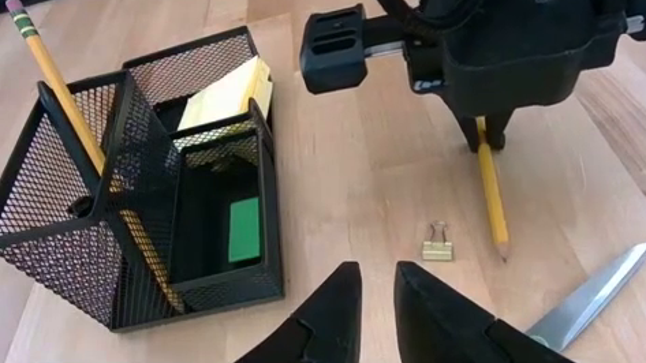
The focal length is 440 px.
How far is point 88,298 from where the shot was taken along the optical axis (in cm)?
22.5

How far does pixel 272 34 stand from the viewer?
1.409 ft

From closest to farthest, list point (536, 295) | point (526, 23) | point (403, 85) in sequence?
point (526, 23) → point (536, 295) → point (403, 85)

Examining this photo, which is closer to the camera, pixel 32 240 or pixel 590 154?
pixel 32 240

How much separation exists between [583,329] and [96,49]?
0.520 metres

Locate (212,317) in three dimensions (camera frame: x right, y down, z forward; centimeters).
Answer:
(-6.2, 7.6, 24.5)

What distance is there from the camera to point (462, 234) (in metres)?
0.244

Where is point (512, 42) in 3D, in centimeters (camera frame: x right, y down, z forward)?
(6.7, -4.9, 15.8)

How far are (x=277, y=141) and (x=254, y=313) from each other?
0.443ft

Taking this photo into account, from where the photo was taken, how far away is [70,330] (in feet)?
0.854

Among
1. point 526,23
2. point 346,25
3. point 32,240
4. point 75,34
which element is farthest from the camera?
point 75,34

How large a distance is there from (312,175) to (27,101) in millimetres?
343

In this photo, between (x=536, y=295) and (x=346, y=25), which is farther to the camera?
(x=346, y=25)

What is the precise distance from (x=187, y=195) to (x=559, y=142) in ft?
0.755

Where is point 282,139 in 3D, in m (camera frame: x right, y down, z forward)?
(-0.030, -0.030, 0.329)

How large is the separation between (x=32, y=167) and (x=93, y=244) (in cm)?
4.9

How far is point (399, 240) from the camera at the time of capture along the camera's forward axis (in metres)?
0.249

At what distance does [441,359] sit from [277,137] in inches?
10.88

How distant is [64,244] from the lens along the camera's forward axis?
7.58 inches

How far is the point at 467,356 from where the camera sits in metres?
0.061

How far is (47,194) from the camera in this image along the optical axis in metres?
0.216

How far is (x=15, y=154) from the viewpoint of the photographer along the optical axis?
207 mm

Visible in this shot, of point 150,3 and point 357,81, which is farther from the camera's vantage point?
point 150,3
